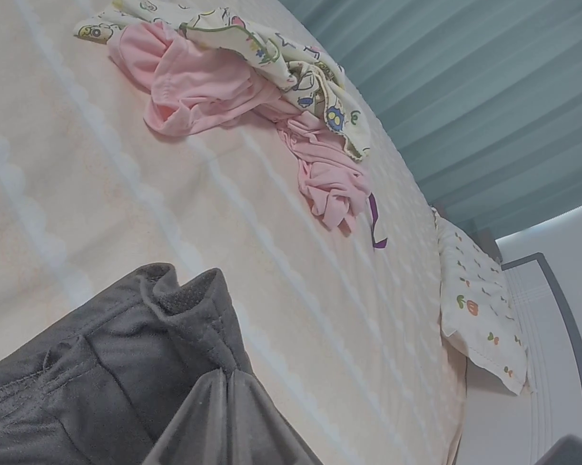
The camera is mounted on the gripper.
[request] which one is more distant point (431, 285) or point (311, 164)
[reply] Point (431, 285)
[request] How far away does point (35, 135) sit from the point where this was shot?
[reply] 106 millimeters
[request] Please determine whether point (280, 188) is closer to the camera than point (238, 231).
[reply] No
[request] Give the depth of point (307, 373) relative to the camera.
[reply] 217 millimeters
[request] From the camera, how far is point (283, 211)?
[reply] 275 millimeters
